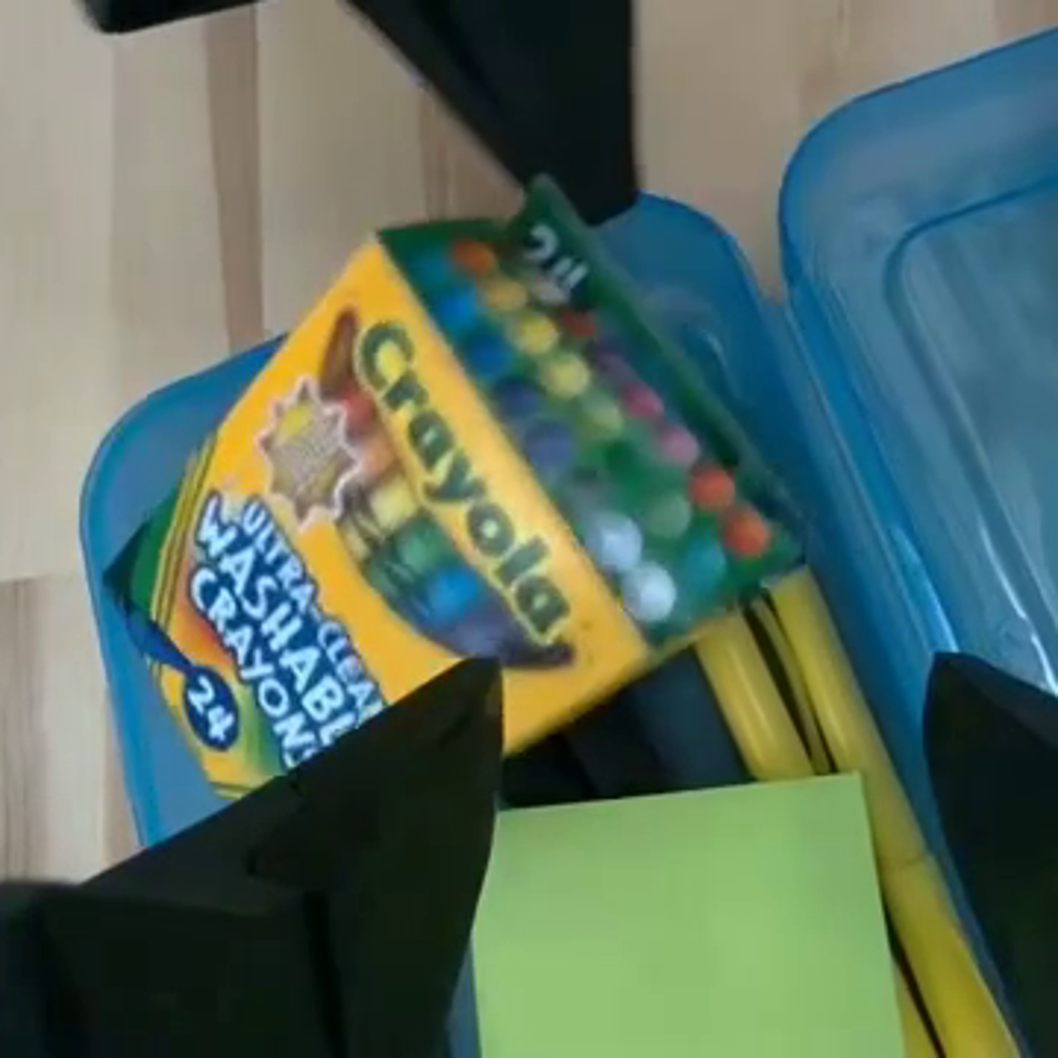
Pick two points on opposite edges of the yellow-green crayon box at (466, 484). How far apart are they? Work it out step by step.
Actual size ≈ 9.9 cm
Endpoints: (168, 701), (636, 361)
Apparent size = √((636 - 168)² + (701 - 361)²) = 578 px
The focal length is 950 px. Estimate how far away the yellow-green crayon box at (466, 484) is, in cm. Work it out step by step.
Depth = focal length × actual size / apparent size = 950 × 9.9 / 578 = 16.3 cm
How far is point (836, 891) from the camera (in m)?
0.16
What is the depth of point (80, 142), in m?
0.26
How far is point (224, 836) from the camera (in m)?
0.06
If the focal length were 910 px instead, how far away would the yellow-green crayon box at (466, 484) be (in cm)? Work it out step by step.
Depth = focal length × actual size / apparent size = 910 × 9.9 / 578 = 15.6 cm
